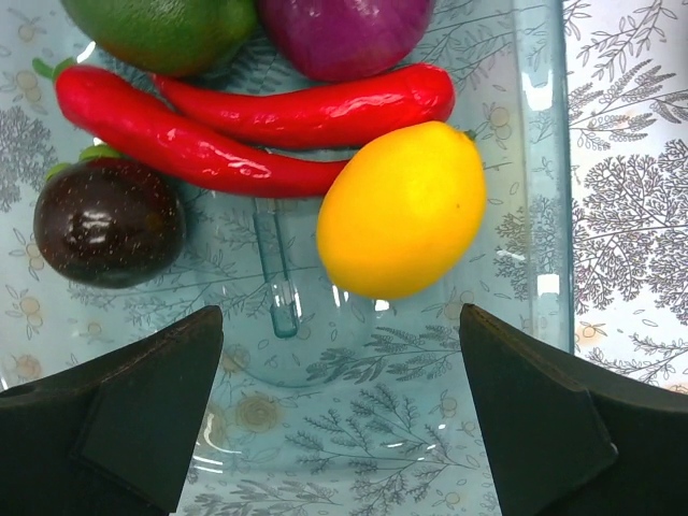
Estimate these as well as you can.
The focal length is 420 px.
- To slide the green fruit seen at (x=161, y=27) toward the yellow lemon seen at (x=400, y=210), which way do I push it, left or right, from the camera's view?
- Right.
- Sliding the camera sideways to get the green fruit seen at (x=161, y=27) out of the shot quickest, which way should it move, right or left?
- Right.
